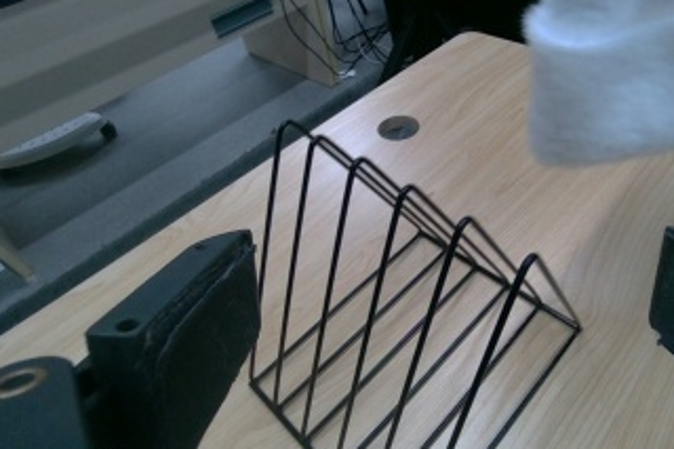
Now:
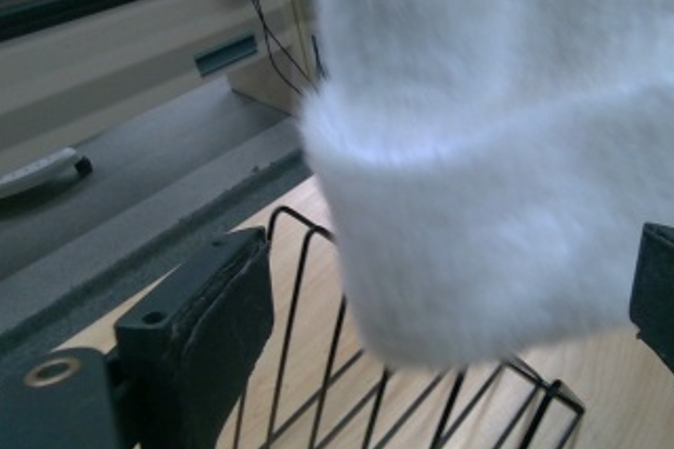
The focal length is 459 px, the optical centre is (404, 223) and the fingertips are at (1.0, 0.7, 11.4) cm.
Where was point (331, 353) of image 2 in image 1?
[328, 291]
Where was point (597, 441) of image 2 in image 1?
[591, 357]
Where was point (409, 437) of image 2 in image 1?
[397, 368]
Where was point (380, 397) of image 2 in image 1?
[368, 333]
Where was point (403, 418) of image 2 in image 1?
[393, 351]
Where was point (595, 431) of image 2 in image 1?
[589, 348]
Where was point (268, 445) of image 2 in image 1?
[281, 360]
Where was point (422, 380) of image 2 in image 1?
[409, 320]
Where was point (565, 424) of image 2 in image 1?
[560, 343]
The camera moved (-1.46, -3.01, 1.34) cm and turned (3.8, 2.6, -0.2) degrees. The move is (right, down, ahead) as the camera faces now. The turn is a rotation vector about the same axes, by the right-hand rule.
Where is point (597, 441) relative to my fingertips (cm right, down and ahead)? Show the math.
Match in image 1: (591, 357)
Lens distortion: small
Without the rotation = (591, 357) rotated by (-3.8, -2.6, 0.2) degrees = (570, 389)
Shift in y = 389 − 441 = -52 px
Pixels from centre = 389 − 223 = 166 px
Depth = (focal length × move down − pixels from centre × move ahead) ÷ shift = (459 × (-3.01) − 166 × 1.34) ÷ (-52) = (-1381.59 − 222.44) ÷ (-52) = -1604.03 ÷ (-52) = 30.8 cm
Right of the camera ≈ 13.0 cm
Down from the camera ≈ 14.8 cm
From the fingertips = (right, down, depth) − fingertips = (13.0, 14.8, 30.8) − (1.0, 0.7, 11.4) = (12.0, 14.1, 19.4) cm
Between the fingers? no
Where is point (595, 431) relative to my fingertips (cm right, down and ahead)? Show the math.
Match in image 1: (589, 348)
Lens distortion: small
Without the rotation = (589, 348) rotated by (-3.8, -2.6, 0.2) degrees = (568, 380)
Shift in y = 380 − 431 = -51 px
Pixels from centre = 380 − 223 = 157 px
Depth = (focal length × move down − pixels from centre × move ahead) ÷ shift = (459 × (-3.01) − 157 × 1.34) ÷ (-51) = (-1381.59 − 210.38) ÷ (-51) = -1591.97 ÷ (-51) = 31.2 cm
Right of the camera = (x − centre x) × depth ÷ focal length = (595 − 404) × 31.2 ÷ 459 = 13.0 cm
Down from the camera = (y − centre y) × depth ÷ focal length = (431 − 223) × 31.2 ÷ 459 = 14.1 cm
From the fingertips = (right, down, depth) − fingertips = (13.0, 14.1, 31.2) − (1.0, 0.7, 11.4) = (12.0, 13.4, 19.8) cm
Between the fingers? no
